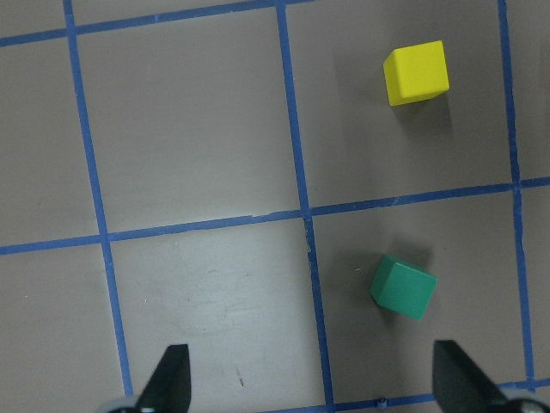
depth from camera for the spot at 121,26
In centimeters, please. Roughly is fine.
45
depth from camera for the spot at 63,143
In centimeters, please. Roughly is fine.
46
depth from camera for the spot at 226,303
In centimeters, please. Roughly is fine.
47
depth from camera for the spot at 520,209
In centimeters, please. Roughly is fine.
46
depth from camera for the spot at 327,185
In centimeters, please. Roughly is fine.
46
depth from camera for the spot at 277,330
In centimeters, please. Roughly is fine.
47
